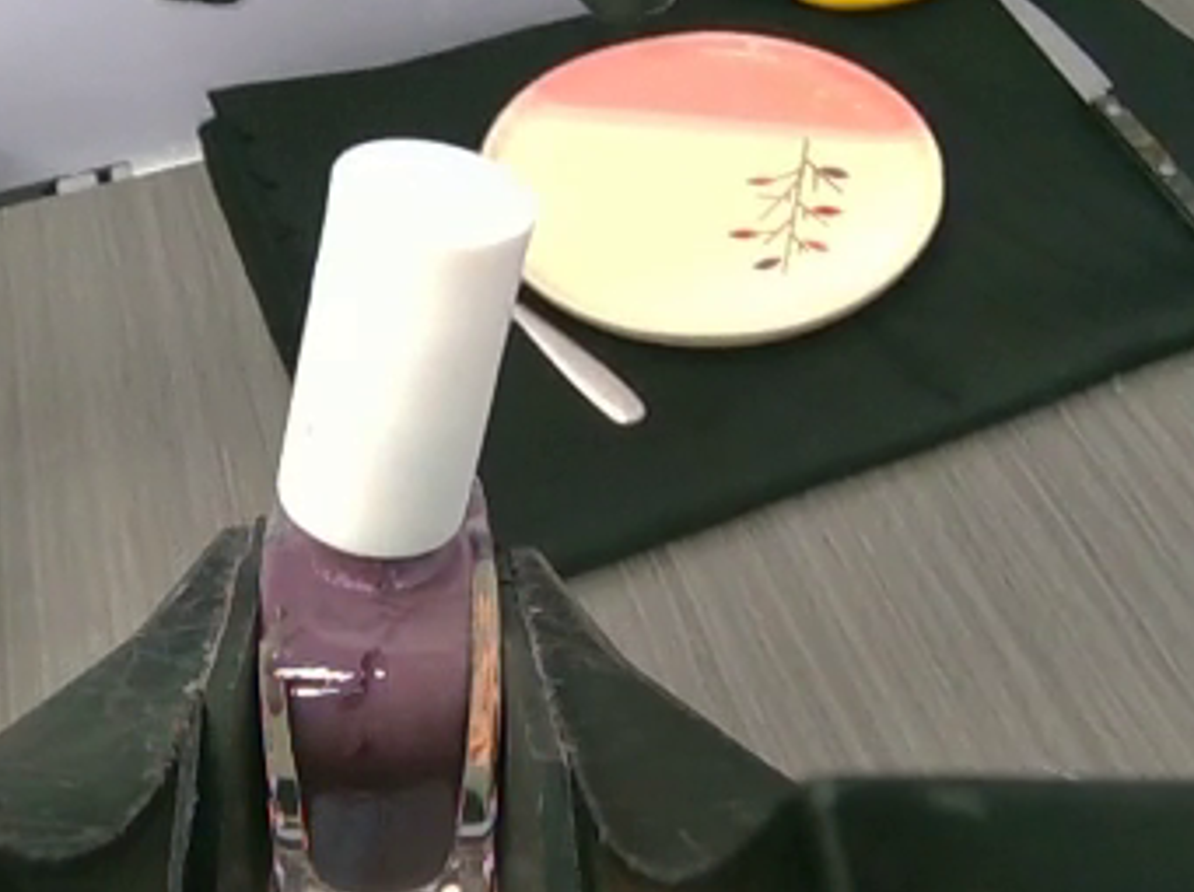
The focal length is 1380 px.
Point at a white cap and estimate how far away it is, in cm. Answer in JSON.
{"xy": [425, 239], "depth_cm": 9.8}
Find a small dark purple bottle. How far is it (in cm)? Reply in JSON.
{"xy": [379, 575], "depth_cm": 11.3}
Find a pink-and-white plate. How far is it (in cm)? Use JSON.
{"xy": [737, 187], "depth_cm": 62.8}
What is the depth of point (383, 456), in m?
0.11
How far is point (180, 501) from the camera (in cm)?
56.8
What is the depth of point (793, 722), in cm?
47.1
